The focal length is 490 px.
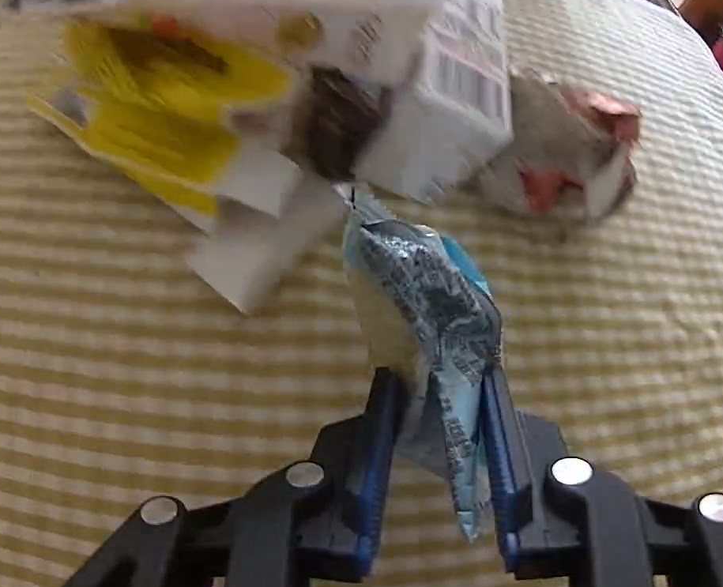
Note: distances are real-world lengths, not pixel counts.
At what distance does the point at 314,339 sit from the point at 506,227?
95 mm

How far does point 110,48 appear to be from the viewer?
0.480 ft

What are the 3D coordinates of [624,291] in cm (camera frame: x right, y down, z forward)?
(12.0, 0.0, 20.0)

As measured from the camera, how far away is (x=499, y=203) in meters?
0.194

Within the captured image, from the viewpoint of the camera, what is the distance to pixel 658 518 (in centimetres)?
6.5

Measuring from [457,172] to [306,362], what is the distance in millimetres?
86

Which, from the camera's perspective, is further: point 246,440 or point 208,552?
point 246,440

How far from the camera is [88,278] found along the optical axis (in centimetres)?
16.0

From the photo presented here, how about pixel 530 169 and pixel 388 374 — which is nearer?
pixel 388 374

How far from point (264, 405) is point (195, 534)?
83 millimetres

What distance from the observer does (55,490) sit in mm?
131

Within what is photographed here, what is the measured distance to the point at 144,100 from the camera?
145 millimetres

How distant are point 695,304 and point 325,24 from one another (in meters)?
0.215

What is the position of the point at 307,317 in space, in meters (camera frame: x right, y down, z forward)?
(-0.019, 0.009, 0.171)

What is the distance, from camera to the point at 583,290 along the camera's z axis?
19.6 cm

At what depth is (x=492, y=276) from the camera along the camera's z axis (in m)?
0.190

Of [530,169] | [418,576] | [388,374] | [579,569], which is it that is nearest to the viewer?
[579,569]

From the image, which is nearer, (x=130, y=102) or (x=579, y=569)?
(x=579, y=569)

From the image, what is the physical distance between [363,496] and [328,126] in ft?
0.405

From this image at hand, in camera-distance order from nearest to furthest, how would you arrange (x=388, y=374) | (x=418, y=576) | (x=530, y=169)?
(x=388, y=374), (x=418, y=576), (x=530, y=169)

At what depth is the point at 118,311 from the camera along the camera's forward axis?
0.519ft

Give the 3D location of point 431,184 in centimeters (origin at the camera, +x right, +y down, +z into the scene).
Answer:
(2.6, -4.2, 18.2)

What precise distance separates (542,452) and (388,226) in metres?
0.058
